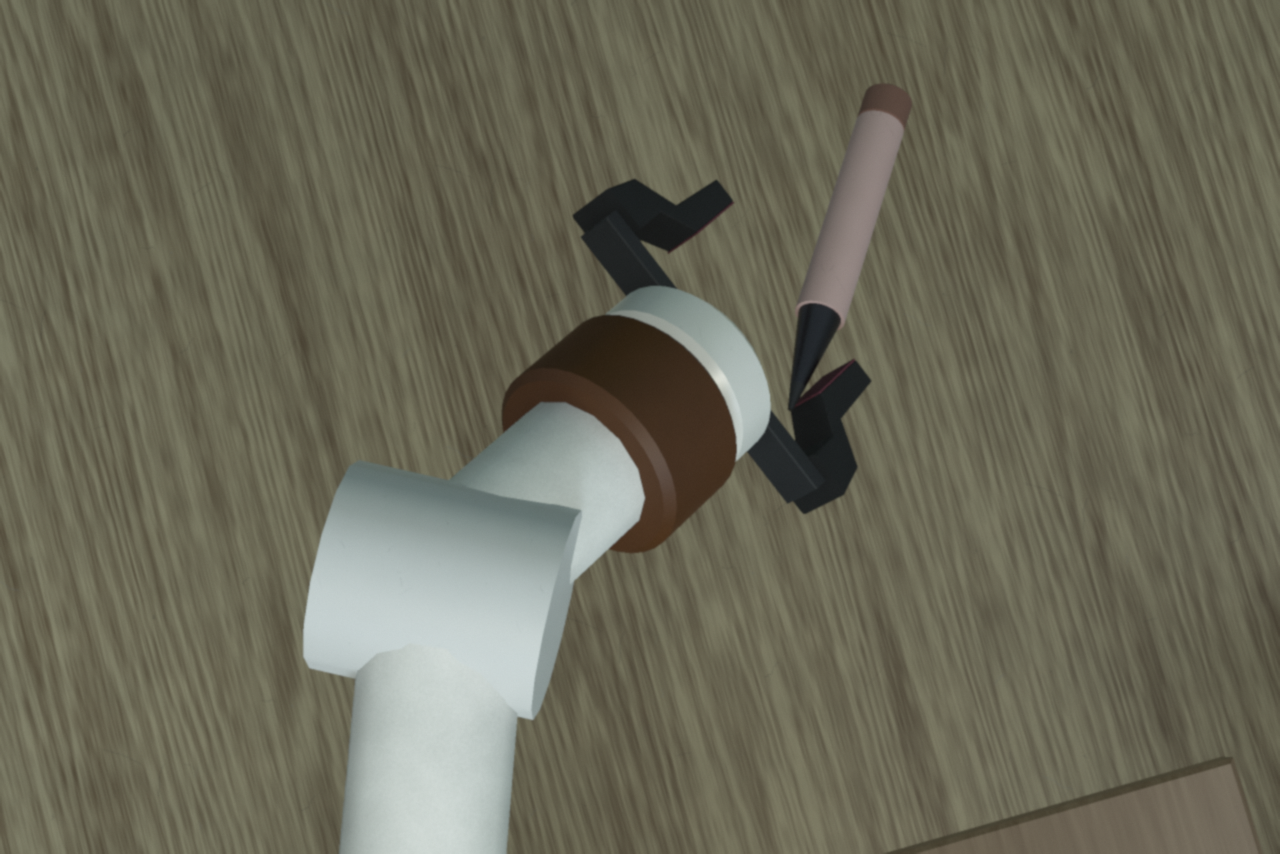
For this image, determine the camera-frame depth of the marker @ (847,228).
37.3 in
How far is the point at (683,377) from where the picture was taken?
33.5 in
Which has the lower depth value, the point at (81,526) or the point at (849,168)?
the point at (849,168)
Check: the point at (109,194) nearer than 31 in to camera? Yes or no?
no
